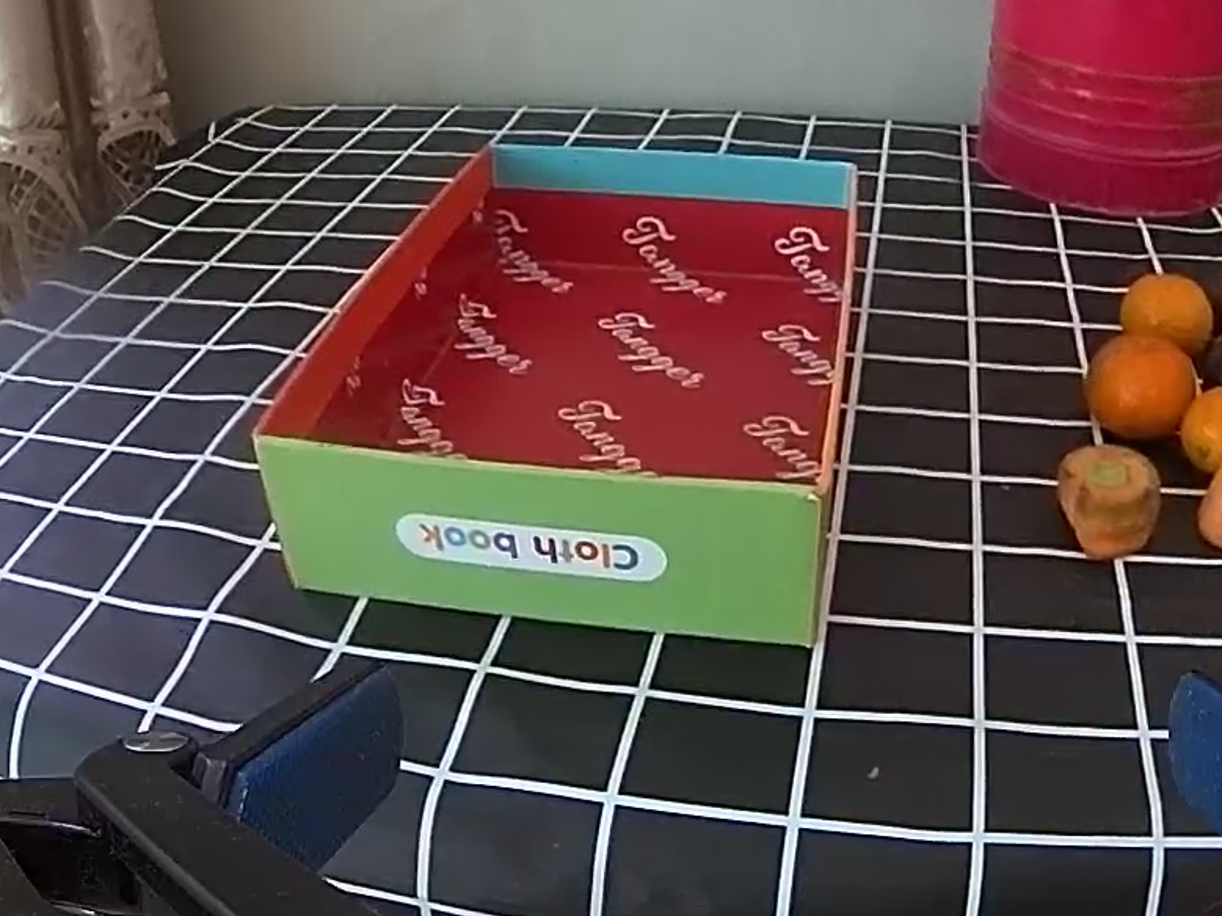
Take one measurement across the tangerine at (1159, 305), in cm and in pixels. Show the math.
Physical size ≈ 3.9 cm
Edges: (1125, 293), (1215, 326)
Apparent size = √((1215 - 1125)² + (326 - 293)²) = 96 px
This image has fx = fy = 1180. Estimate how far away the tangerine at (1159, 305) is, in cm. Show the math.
Distance = focal length × physical size / apparent size = 1180 × 3.9 / 96 = 47.9 cm
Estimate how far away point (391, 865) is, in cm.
26.5
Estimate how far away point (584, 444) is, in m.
0.40
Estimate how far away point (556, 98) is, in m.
0.74
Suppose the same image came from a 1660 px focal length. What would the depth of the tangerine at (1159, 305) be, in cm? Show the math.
Distance = focal length × physical size / apparent size = 1660 × 3.9 / 96 = 67.4 cm
